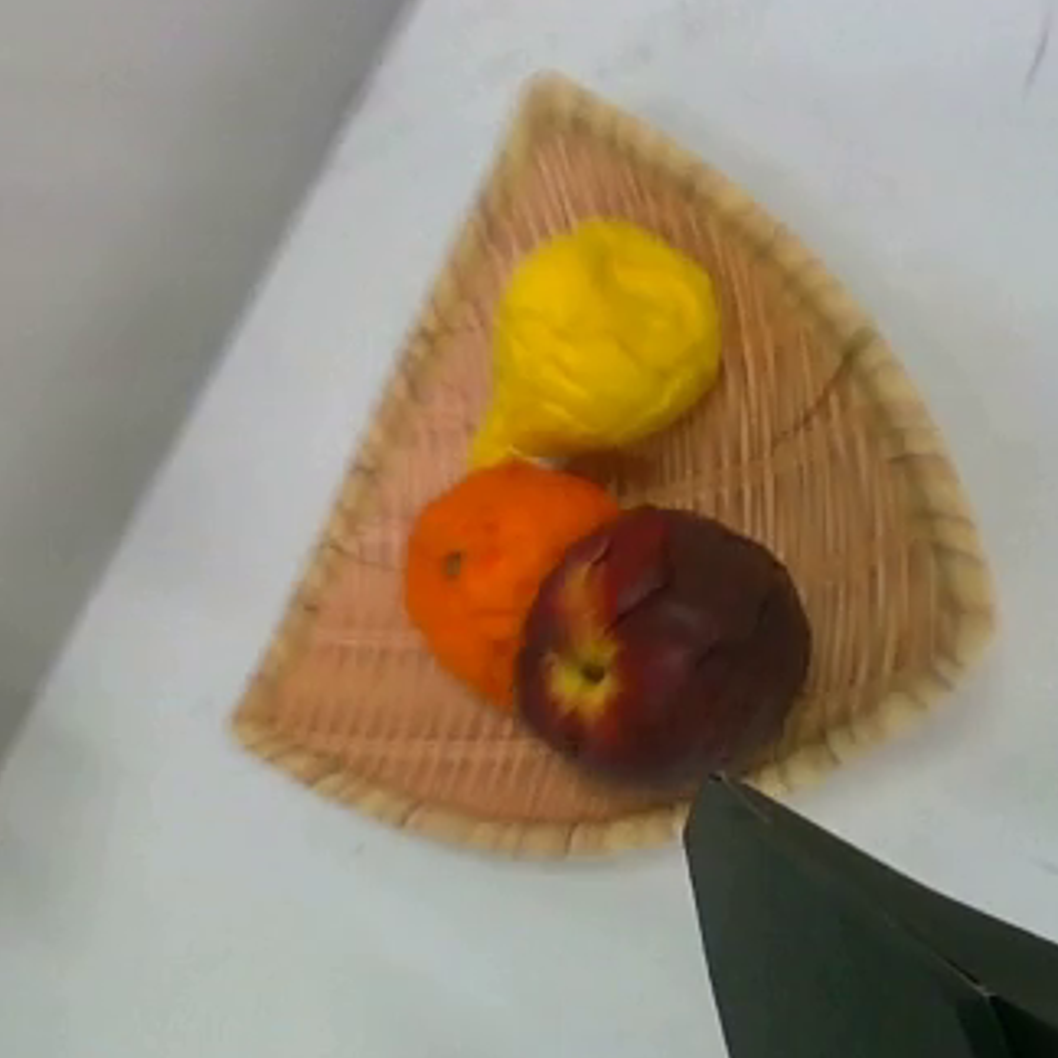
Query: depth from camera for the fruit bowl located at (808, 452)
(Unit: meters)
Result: Approximately 0.344m.
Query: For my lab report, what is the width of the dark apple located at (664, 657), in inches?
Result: I'd say 2.5in.
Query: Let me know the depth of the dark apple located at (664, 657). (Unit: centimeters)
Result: Roughly 27.8cm.
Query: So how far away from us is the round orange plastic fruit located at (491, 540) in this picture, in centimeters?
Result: The depth is 33.9cm.
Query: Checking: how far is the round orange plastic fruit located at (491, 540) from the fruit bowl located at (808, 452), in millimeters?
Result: approx 89mm
